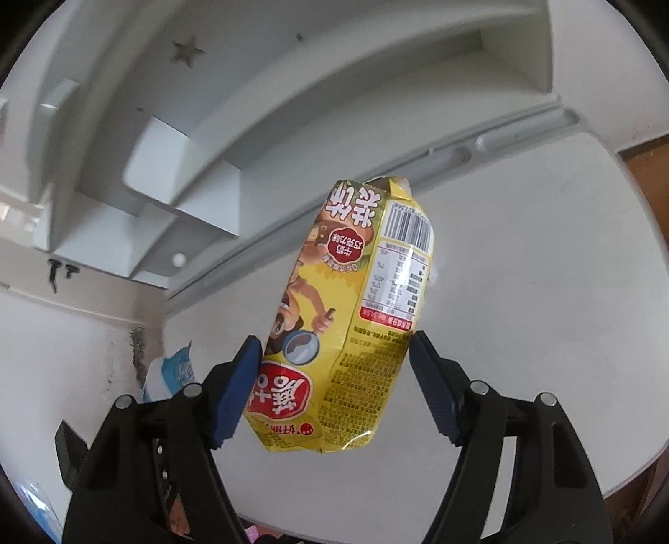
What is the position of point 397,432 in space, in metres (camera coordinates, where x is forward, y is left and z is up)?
(0.188, -0.053, -0.137)

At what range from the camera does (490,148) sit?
0.20 metres

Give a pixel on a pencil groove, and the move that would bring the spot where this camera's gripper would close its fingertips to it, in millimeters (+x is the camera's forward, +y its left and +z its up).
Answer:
[460,156], offset (90, -125, 156)

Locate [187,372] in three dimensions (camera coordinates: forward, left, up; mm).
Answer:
(169, 119, -78)

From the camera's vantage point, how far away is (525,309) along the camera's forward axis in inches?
6.36

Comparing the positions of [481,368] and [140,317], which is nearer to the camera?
[481,368]

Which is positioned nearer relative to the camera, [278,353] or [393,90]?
[278,353]

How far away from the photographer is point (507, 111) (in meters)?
0.20

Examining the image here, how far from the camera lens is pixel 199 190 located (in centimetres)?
31.2

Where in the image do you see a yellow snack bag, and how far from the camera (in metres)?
(352, 317), 0.112 metres

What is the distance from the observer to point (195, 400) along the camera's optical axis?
6.6 cm

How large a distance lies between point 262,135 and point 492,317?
395mm

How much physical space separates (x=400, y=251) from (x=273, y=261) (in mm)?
224

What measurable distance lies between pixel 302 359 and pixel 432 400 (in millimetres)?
57

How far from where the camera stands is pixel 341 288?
0.12 meters

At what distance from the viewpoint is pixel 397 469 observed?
176 millimetres

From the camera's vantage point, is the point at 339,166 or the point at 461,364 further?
the point at 339,166

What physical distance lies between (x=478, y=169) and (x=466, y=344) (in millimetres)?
163

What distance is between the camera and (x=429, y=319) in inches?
7.96
